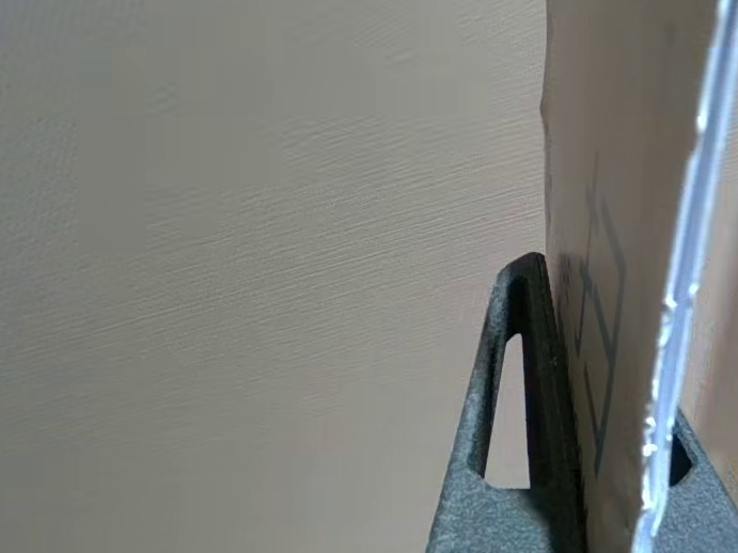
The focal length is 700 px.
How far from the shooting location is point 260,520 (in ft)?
0.849

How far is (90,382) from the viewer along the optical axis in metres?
0.203

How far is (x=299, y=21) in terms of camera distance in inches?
6.35

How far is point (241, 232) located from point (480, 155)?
6.7cm

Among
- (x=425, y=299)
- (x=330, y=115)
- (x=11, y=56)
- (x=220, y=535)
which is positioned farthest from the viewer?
(x=220, y=535)

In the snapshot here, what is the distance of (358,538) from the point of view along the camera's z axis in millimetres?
284

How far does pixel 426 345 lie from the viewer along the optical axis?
231mm

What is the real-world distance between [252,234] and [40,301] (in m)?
0.053

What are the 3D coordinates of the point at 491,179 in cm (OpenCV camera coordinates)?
(3.5, -2.8, 20.0)

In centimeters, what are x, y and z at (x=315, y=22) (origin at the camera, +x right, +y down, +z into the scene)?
(-1.2, -5.7, 16.2)

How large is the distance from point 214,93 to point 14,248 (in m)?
0.059

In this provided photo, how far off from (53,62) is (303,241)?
70 millimetres

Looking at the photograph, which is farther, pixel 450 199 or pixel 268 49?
pixel 450 199

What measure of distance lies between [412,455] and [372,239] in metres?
0.102

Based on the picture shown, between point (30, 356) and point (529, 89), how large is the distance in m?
0.147

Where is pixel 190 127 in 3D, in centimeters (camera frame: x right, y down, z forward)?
(-4.0, -3.4, 16.9)

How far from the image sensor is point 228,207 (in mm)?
184

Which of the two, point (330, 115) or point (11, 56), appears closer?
point (11, 56)

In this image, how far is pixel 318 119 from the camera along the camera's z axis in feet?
0.577

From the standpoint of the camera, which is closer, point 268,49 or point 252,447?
point 268,49

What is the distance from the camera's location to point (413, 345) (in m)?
0.230

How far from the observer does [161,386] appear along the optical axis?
0.692 ft

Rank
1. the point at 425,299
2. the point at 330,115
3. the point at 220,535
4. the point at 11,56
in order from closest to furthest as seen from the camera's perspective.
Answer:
the point at 11,56 < the point at 330,115 < the point at 425,299 < the point at 220,535
